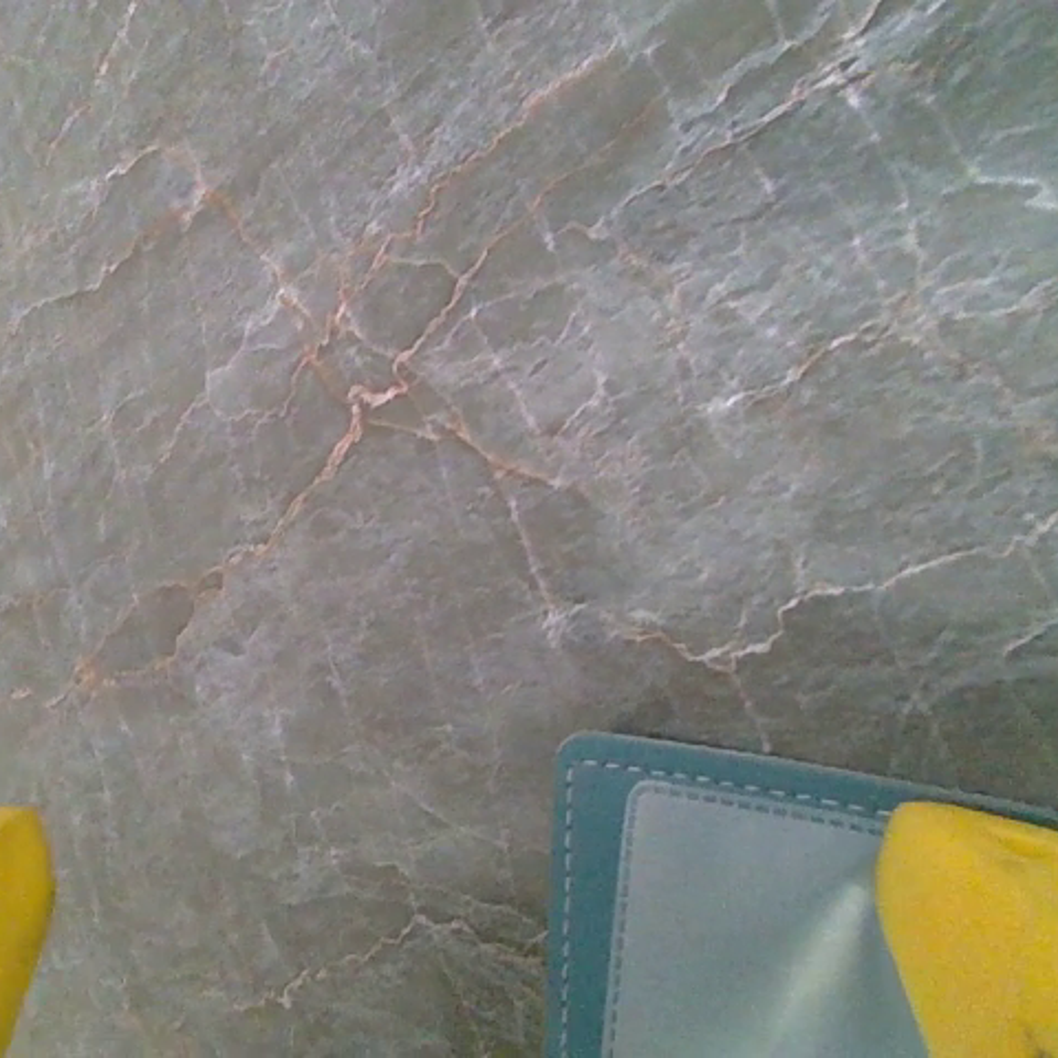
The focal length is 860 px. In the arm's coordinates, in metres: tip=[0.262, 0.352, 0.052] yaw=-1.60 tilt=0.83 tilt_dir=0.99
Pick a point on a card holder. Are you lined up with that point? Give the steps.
Card holder: at (717, 904)
Where the gripper would land if lowered vertically: (620, 772)
Gap right in the image ≈ 0.014 m
Gap up in the image ≈ -0.014 m
Image right, in the arm's axes = (cos(yaw), sin(yaw)) = (cos(-1.60), sin(-1.60)) = (-0.029, -1.000)
Image up, in the arm's axes = (-sin(yaw), cos(yaw)) = (1.000, -0.029)
Move = gap right × image right + gap up × image up = 0.014 × (-0.029, -1.000) + (-0.014) × (1.000, -0.029) = (-0.014, -0.014) m
Goal = tip + move = (0.262, 0.352) + (-0.014, -0.014) = (0.248, 0.338) m
Length of the move = √((-0.014)² + (-0.014)²) = 0.01980 m
Lined up (within 0.02 m)? 0.01980 < 0.02, so yes
